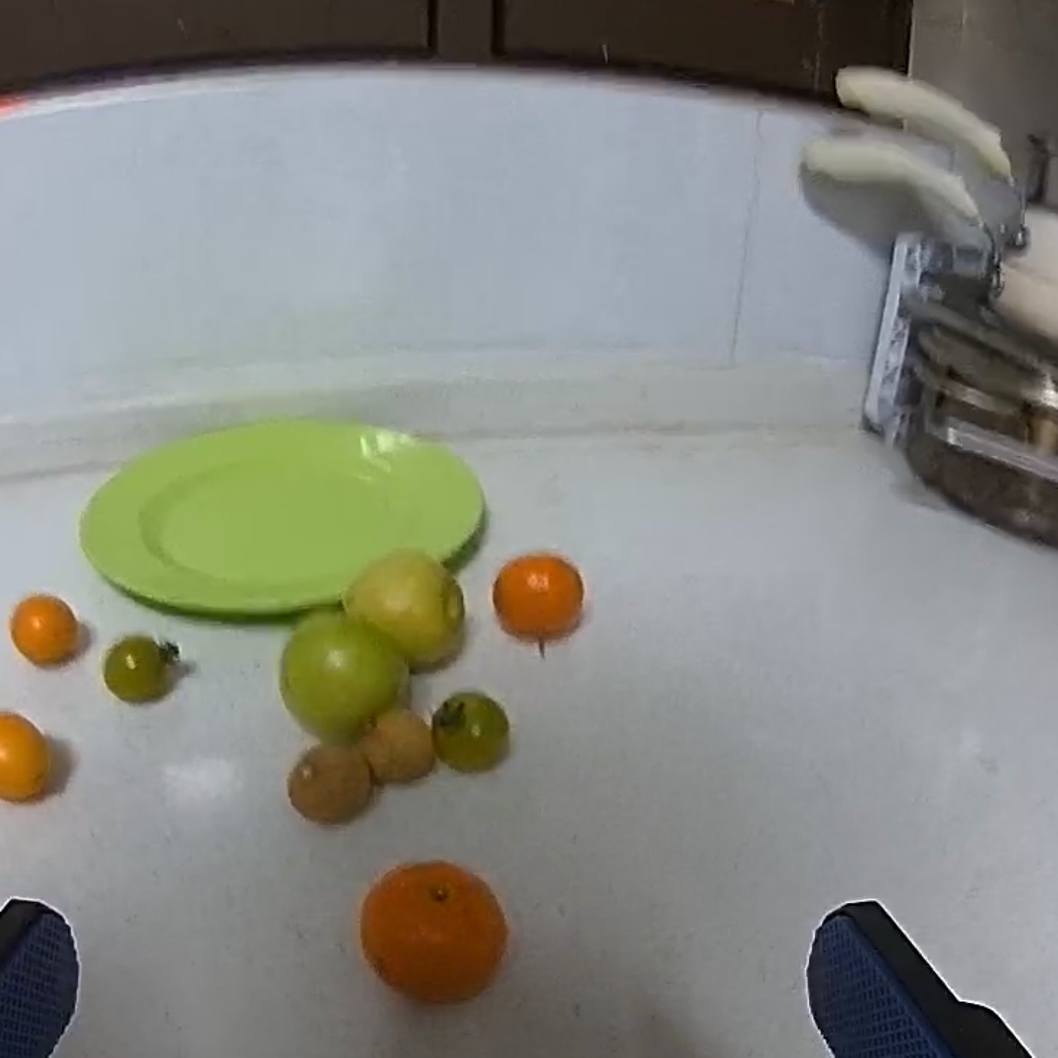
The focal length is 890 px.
[request] If you counted objects on each side of the photo's vertical midline, which side's count, right or left, would include the green plate near column 265, row 517?
A: left
B: right
[reply] A
[request] If arms enter from the left and right edges of the photo and the nearer arm always does the grasp, should the left arm take the green plate near column 265, row 517?
A: yes
B: no
[reply] A
